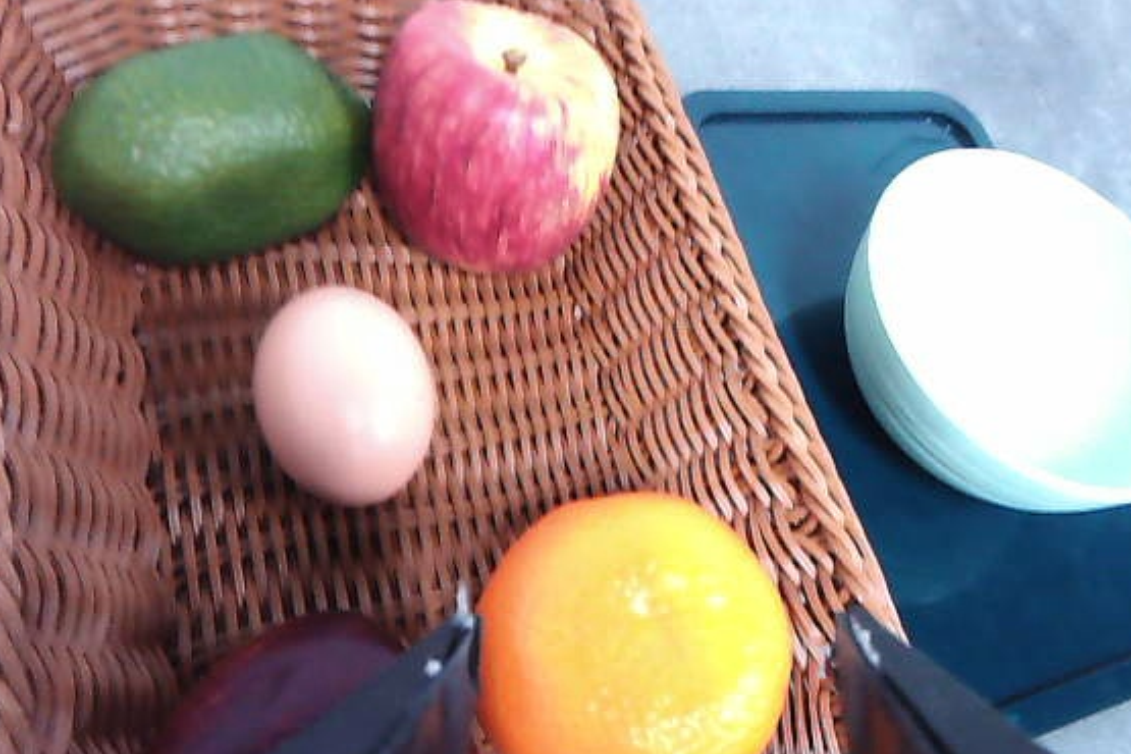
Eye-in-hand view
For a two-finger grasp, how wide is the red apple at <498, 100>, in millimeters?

67 mm

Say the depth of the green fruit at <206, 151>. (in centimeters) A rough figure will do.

23 cm from the camera.

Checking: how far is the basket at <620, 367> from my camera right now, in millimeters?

Depth: 298 mm.

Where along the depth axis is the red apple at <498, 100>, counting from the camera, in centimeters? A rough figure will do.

About 25 cm from the camera.

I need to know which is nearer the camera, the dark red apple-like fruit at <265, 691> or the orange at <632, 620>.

The dark red apple-like fruit is nearer the lens.

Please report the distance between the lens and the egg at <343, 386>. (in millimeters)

230 mm.

